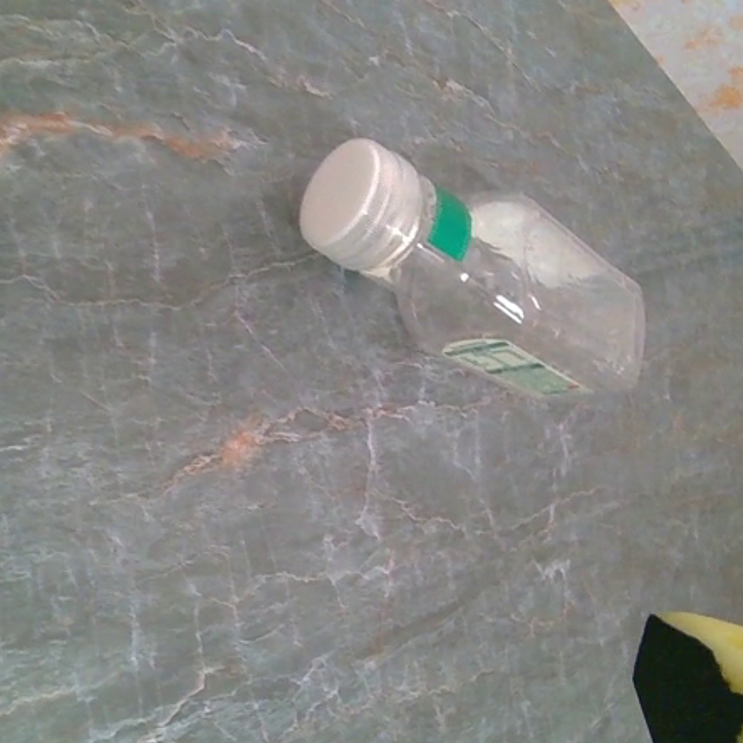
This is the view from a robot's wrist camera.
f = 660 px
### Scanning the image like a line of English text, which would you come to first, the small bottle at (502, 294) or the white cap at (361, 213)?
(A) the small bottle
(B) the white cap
(B) the white cap

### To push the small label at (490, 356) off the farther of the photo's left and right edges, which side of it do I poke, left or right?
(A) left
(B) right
(B) right

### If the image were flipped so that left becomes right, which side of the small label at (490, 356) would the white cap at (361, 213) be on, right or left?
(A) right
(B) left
(A) right

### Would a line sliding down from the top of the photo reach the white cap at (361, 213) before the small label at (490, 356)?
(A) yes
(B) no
(A) yes

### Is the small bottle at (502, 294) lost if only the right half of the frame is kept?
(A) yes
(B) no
(B) no

